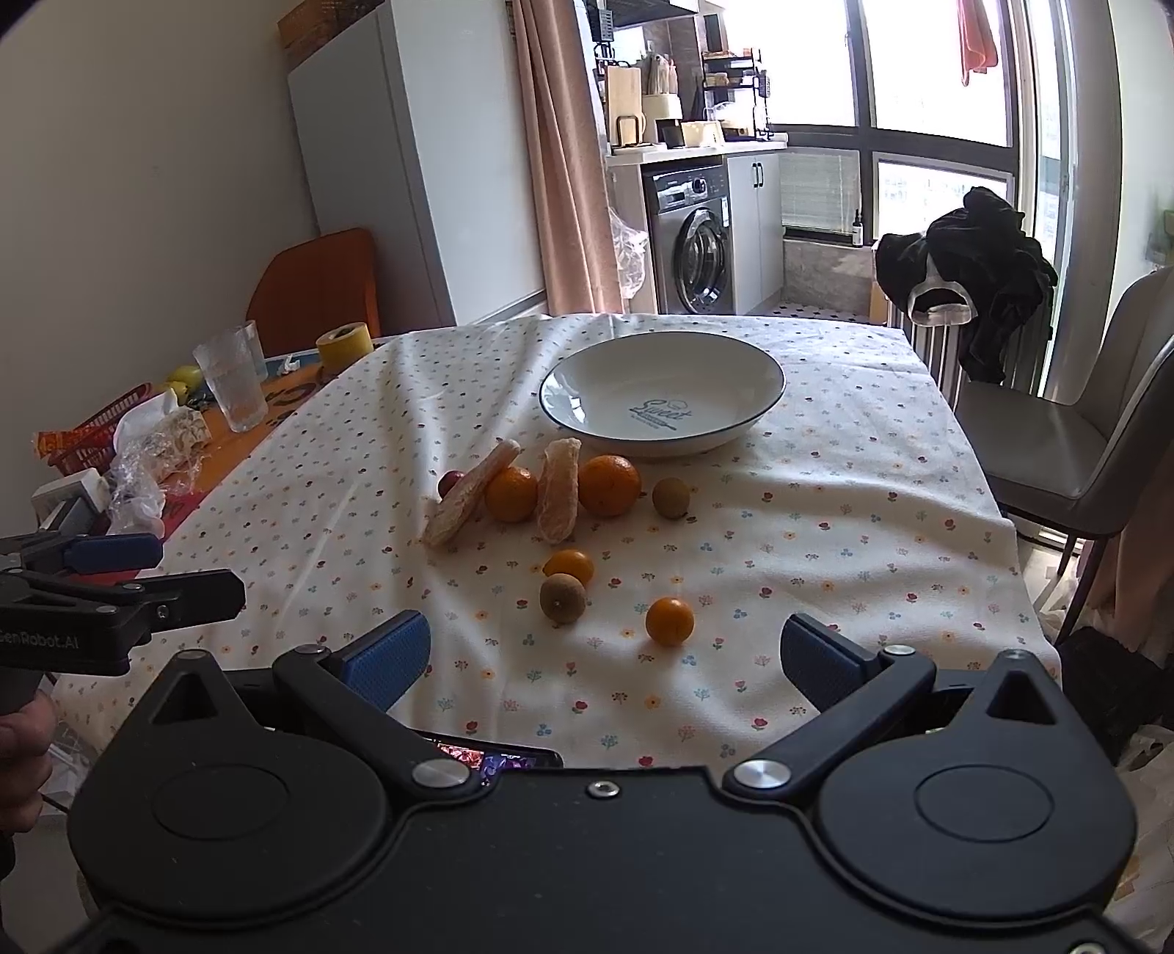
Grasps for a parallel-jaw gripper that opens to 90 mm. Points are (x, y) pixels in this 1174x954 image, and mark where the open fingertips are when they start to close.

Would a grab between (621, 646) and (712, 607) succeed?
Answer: Yes

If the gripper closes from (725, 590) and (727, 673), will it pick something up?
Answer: No

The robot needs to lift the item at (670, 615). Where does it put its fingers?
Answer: [[666, 678], [676, 588]]

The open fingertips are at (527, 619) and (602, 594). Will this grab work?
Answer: Yes

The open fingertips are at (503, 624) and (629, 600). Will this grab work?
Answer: Yes

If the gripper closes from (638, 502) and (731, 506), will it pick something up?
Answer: No

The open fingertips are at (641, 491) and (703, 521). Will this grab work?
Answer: No

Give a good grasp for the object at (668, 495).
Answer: [[682, 476], [686, 536]]

